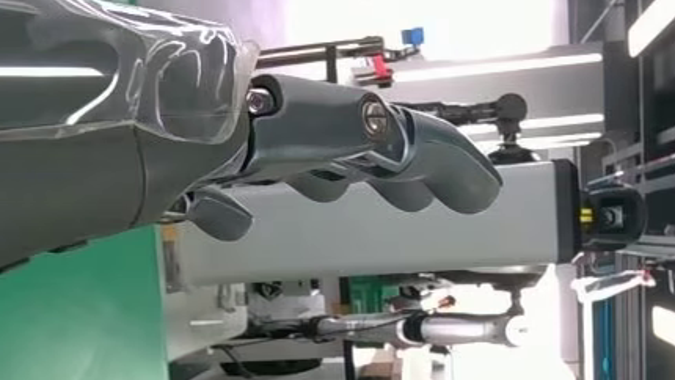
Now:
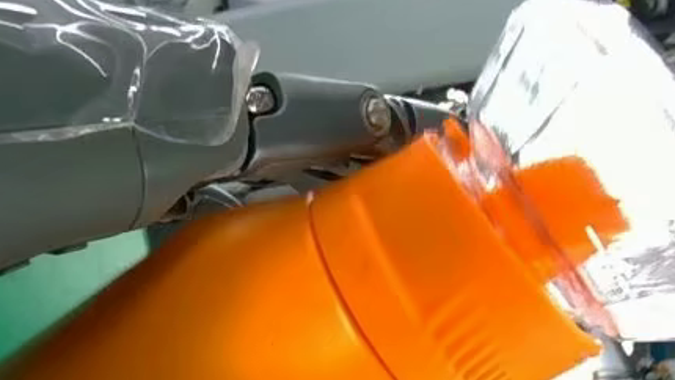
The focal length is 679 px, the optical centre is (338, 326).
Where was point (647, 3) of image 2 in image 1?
[606, 216]
